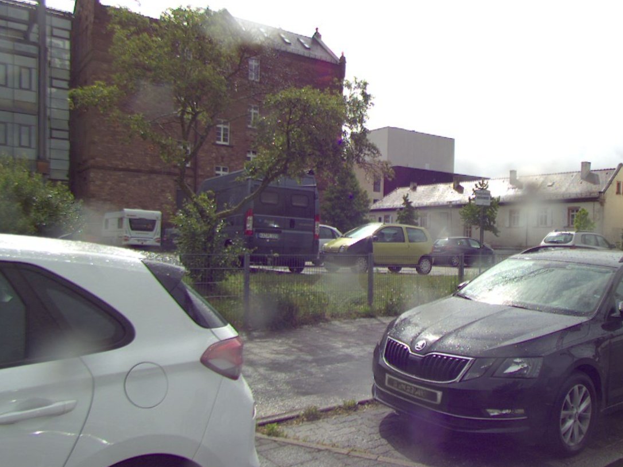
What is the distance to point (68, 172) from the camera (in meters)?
46.9

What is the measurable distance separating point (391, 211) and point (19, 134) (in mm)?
48969

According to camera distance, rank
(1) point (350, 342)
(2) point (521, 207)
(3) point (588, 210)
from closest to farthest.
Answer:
(1) point (350, 342) → (3) point (588, 210) → (2) point (521, 207)

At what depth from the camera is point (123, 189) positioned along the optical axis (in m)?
44.6

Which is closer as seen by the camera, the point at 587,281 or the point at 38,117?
the point at 587,281

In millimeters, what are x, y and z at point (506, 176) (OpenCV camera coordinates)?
(23111, -6485, 65906)

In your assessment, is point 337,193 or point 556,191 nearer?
point 337,193

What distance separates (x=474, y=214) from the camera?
58082 mm

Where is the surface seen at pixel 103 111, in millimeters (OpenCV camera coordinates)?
(-3215, -1829, 9249)

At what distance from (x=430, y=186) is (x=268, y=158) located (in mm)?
67988

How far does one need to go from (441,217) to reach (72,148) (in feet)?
139

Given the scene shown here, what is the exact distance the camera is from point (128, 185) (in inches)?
1762

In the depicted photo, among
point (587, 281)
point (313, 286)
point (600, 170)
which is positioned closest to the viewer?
point (587, 281)

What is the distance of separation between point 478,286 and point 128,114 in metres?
5.89

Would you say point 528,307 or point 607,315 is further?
point 528,307

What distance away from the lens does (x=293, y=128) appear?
10064mm

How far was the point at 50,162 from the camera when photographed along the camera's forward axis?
152 ft

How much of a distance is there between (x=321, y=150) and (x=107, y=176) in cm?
3847

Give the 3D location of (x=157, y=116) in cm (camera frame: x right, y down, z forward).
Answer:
(-240, -176, 925)

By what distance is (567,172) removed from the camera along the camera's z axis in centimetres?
5865

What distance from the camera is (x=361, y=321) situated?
9398 mm

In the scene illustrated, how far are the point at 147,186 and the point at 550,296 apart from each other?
4297 centimetres

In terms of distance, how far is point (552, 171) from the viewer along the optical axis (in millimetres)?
60821
